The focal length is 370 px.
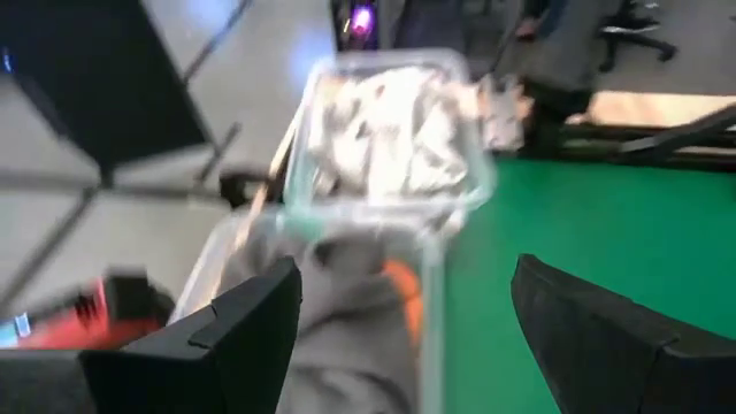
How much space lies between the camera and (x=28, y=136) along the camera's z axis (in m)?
1.949

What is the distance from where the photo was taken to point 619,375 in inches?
2.57

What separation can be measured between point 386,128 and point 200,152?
5.336 ft

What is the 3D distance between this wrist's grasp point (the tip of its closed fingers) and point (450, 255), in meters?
0.371

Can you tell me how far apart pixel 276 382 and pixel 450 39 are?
88.52 inches

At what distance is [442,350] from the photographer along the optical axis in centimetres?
39.8

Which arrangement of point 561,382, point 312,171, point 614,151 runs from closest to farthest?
point 561,382, point 312,171, point 614,151

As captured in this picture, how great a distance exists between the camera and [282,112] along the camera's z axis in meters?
1.942

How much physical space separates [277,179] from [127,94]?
1.340m

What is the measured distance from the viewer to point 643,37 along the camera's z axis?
2.069 m

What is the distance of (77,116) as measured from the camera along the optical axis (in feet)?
4.777

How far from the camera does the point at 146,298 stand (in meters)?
1.002

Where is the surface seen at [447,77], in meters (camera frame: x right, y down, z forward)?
(0.093, -0.163, 0.456)

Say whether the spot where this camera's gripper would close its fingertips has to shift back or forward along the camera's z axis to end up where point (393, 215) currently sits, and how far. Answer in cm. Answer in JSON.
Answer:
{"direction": "forward", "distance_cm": 19.9}

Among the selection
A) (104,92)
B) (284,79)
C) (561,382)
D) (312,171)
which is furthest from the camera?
(284,79)

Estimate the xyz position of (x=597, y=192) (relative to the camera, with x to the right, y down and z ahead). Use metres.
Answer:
(0.315, -0.025, 0.516)

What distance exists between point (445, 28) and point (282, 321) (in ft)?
7.738

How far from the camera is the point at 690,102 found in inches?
22.14

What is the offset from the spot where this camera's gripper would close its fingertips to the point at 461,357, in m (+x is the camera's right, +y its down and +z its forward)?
(0.085, 0.135, 0.281)

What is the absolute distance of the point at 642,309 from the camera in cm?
7.1

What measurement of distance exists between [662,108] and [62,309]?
1.317 m

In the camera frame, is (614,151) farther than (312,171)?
Yes

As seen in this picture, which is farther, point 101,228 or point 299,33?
point 299,33

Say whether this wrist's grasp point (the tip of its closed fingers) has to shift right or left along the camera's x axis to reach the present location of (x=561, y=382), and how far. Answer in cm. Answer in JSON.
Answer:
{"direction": "right", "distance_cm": 3.2}

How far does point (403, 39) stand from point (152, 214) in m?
1.561

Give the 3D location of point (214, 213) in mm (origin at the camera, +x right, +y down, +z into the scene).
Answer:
(-664, 11, 1568)

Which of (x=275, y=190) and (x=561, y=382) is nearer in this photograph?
(x=561, y=382)
